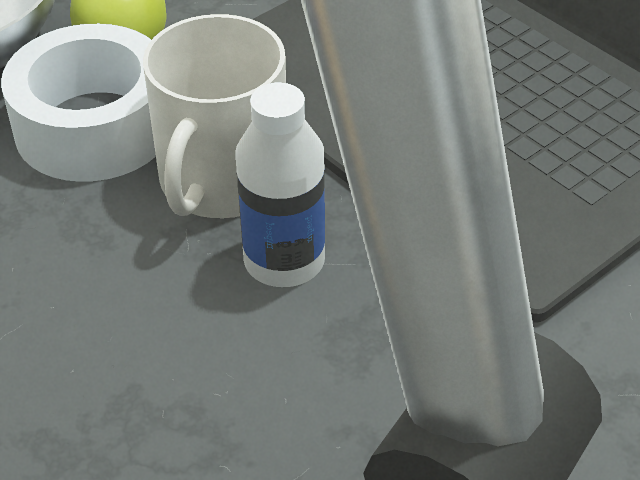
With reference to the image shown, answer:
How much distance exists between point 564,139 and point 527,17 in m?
0.139

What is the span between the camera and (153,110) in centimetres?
77.0

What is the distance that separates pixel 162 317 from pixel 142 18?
0.807 ft

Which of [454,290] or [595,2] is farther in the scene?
[595,2]

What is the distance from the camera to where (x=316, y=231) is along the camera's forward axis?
74.4 cm

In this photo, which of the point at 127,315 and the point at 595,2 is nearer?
the point at 127,315

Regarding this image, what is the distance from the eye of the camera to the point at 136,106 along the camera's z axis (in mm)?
811

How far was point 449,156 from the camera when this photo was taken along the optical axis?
0.427m

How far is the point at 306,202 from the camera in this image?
71.9 centimetres

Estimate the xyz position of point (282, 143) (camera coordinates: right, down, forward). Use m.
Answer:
(-0.021, -0.054, 0.693)

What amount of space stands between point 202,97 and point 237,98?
10.6 centimetres

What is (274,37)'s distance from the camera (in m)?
0.780

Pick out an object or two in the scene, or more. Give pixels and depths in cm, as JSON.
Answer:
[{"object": "mug", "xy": [206, 125], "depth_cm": 75.0}]

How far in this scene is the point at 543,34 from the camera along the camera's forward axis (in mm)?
919

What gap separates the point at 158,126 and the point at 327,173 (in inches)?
4.92

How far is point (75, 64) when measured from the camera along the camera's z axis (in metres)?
0.874

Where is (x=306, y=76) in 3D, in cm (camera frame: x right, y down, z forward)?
(-1.0, -11.7, 88.8)

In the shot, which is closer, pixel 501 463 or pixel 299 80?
pixel 501 463
